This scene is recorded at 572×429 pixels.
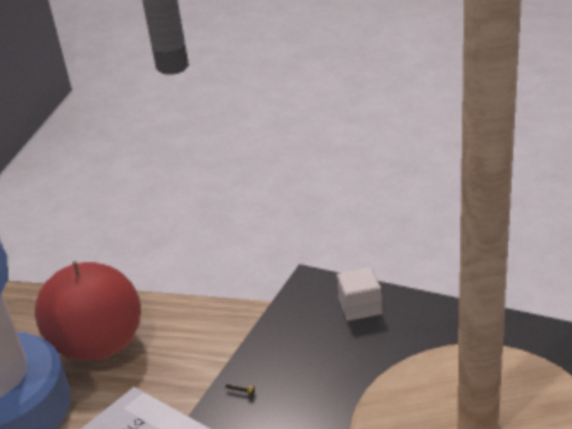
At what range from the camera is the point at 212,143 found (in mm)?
2335

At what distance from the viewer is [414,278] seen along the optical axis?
73.29 inches

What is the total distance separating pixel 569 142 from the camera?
7.266 feet

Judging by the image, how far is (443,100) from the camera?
95.20 inches
